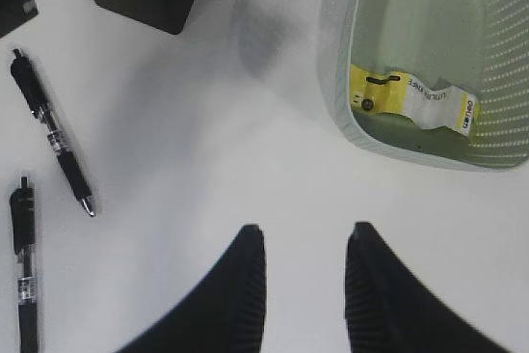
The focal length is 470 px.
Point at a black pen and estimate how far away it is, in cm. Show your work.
Pixel: (24, 74)
Edge pixels: (16, 58), (94, 208)
Apparent size = √((94 - 16)² + (208 - 58)²) = 169 px
Physical size ≈ 13.3 cm
Distance from the camera = focal length × physical size / apparent size = 470 × 13.3 / 169 = 37.0 cm
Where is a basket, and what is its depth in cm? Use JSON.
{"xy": [457, 2], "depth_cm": 45.4}
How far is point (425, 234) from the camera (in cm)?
41.1
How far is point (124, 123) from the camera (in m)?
0.389
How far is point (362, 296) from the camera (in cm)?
9.7
